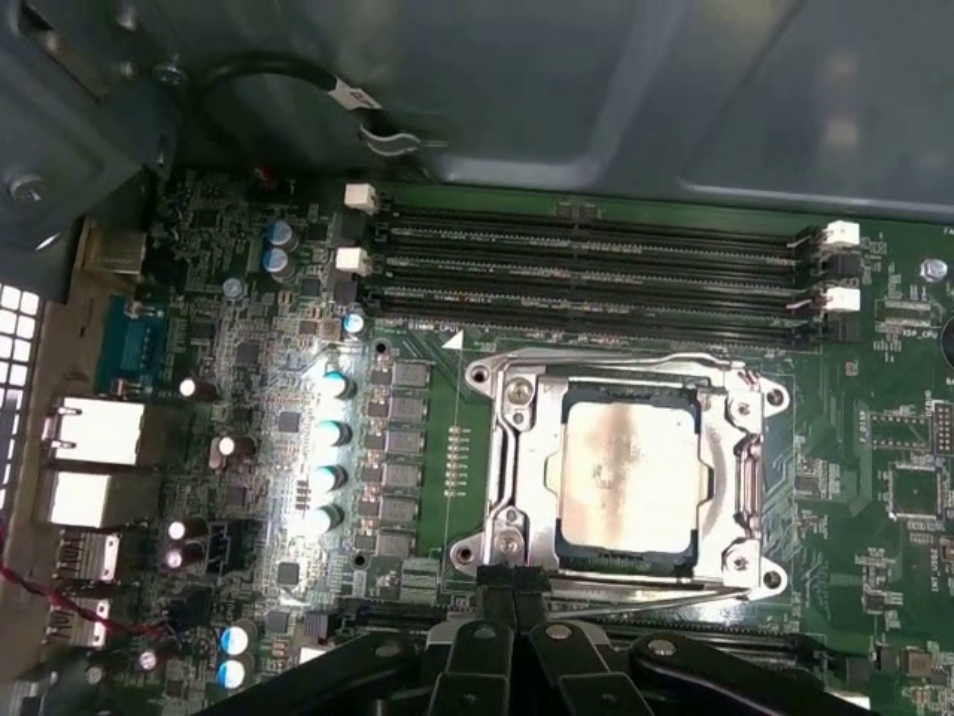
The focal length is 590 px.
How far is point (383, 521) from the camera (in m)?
0.184
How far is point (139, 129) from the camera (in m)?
0.147
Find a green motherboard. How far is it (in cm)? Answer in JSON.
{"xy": [859, 451], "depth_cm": 18.8}
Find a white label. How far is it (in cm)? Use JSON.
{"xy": [352, 97], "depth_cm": 15.7}
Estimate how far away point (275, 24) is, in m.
0.135
